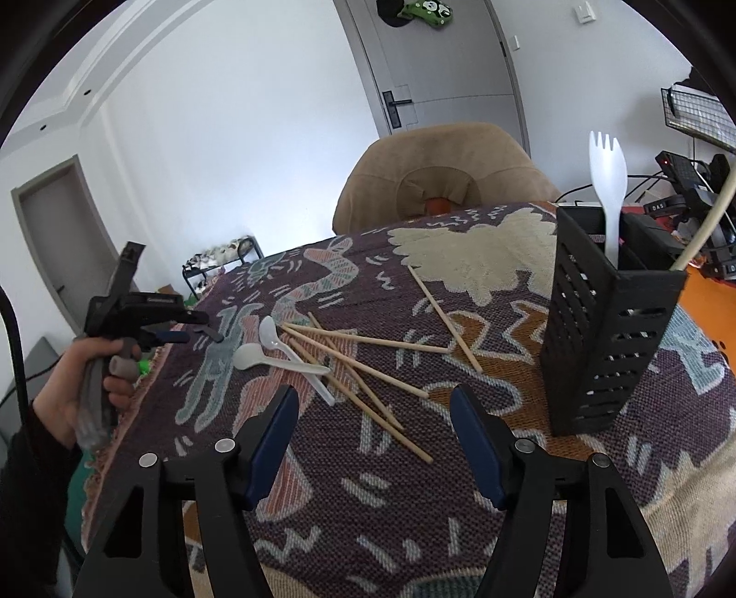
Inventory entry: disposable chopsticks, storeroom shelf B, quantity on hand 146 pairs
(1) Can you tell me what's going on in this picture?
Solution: Wooden chopsticks and white plastic spoons lie on a cloth-covered table beside a black holder with a white fork in it, while a hand on the left holds a black gripper device.
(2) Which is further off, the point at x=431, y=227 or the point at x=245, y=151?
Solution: The point at x=245, y=151.
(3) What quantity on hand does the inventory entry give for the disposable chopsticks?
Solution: 146 pairs
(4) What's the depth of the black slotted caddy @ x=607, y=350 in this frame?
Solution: 9.3 cm.
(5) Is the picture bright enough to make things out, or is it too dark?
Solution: Bright enough, with soft indoor light
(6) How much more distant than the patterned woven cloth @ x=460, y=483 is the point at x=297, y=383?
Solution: 10.3 cm.
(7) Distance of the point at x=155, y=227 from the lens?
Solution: 175.4 cm.
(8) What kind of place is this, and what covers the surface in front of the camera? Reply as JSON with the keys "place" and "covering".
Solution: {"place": "indoor room", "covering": "patterned woven cloth"}
